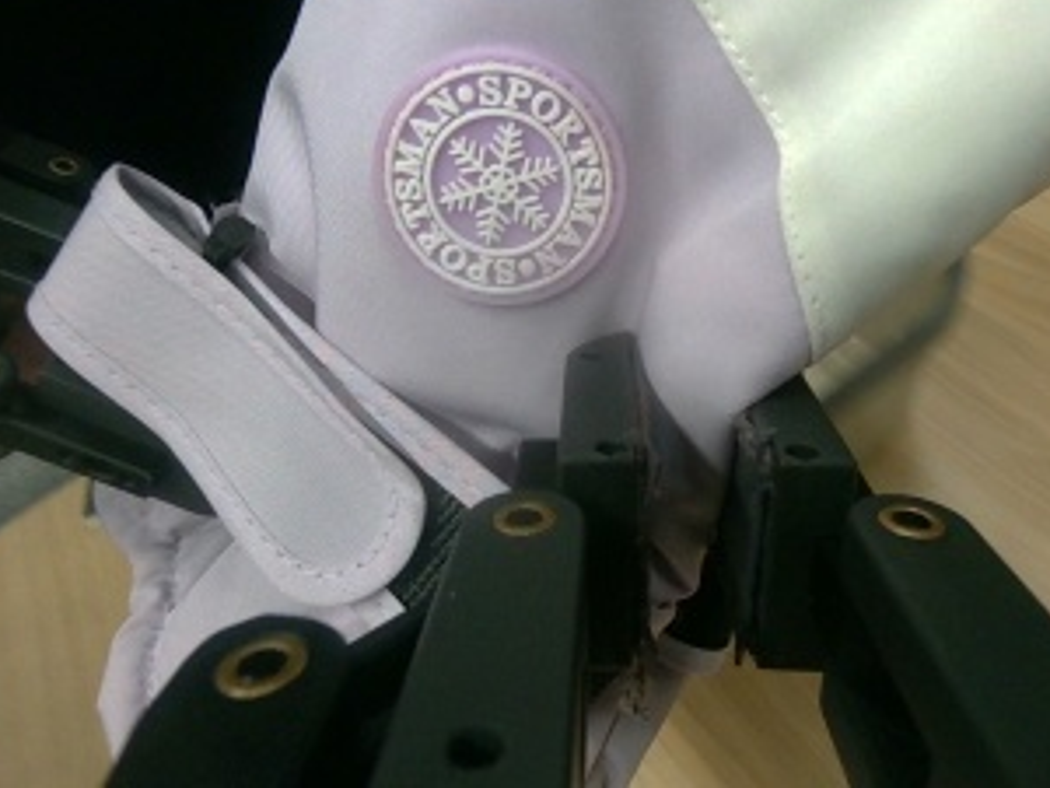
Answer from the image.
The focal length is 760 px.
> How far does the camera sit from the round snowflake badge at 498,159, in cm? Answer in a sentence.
Relative to the camera, the round snowflake badge at 498,159 sits at a depth of 7.9 cm.
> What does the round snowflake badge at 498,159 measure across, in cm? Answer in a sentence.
The width of the round snowflake badge at 498,159 is 2.5 cm.
